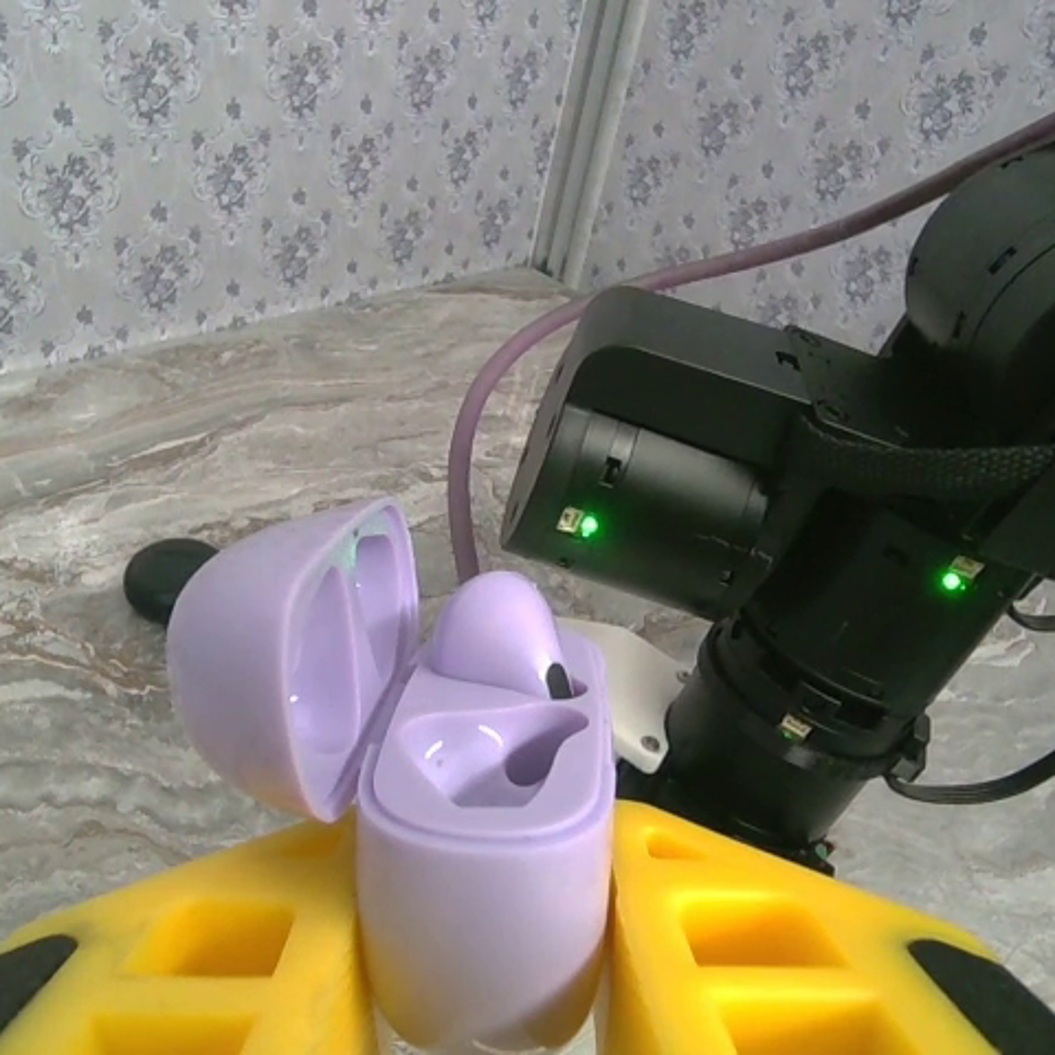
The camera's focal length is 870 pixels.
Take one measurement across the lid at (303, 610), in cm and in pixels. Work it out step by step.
Physical size ~ 2.8 cm
Edge pixels: (232, 781), (348, 505)
Size in pixels = sqrt((348 - 232)**2 + (781 - 505)**2) = 299 px
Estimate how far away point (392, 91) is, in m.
0.674
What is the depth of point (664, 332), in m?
0.195
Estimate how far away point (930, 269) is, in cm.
19.5
